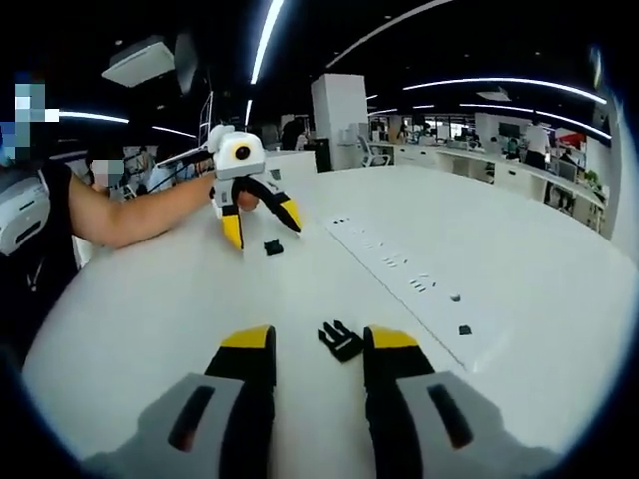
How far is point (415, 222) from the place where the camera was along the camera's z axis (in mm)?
287

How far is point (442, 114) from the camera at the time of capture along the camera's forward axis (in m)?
4.100

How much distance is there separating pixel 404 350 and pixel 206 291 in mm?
188

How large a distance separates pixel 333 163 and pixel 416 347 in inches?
194.48

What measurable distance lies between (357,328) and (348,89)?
5280mm

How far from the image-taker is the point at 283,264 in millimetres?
224

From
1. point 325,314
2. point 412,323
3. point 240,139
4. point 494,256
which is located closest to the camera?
point 412,323

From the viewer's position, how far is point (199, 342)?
0.430 ft

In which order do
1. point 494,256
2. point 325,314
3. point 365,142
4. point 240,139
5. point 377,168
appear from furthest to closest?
point 365,142 → point 377,168 → point 240,139 → point 494,256 → point 325,314

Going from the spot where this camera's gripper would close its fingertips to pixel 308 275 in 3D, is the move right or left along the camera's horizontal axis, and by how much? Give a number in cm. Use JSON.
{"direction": "left", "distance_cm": 2.1}

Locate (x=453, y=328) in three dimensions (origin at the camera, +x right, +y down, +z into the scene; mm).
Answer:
(97, 65, 118)

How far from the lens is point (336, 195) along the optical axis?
17.74 inches

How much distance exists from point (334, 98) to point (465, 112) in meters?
3.355

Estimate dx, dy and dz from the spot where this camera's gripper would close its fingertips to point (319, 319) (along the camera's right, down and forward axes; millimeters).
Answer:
(-11, 6, 23)

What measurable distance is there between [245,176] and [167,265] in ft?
0.565

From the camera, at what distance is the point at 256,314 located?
0.159 m

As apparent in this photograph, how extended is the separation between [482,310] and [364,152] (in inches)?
136.29

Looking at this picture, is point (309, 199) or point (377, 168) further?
point (377, 168)

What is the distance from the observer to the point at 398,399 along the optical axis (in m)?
0.051

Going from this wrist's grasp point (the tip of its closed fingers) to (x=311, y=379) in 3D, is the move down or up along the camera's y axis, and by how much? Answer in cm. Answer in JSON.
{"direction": "down", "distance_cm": 2.9}

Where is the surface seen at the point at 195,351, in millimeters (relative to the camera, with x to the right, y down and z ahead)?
(-93, 86, 123)

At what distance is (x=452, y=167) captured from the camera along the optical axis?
2.137 meters

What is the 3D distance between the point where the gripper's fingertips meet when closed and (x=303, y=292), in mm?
58

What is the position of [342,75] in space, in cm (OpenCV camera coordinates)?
(57.7, -379.8, 382.4)

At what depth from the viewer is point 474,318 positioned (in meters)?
0.120

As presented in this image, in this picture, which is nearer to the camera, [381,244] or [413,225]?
[381,244]

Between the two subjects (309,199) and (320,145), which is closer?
(309,199)
